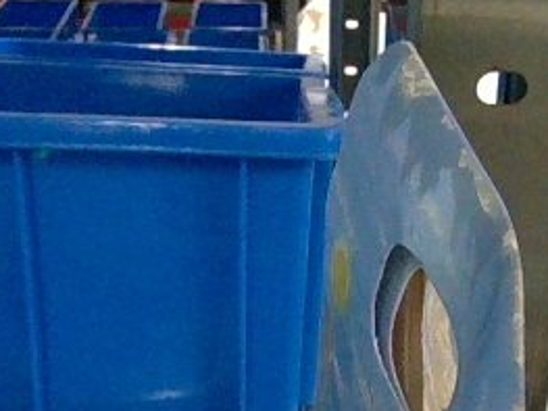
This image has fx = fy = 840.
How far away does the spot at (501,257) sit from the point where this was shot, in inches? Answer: Roughly 3.0 inches from the viewpoint.
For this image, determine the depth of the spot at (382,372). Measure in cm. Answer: About 11.3 centimetres.
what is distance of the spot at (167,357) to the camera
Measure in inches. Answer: Approximately 16.0 inches.
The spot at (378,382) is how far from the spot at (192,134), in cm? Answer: It comes to 27.0 centimetres.
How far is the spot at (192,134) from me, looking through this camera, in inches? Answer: Somewhere near 14.7 inches.
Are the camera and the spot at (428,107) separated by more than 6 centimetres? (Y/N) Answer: Y
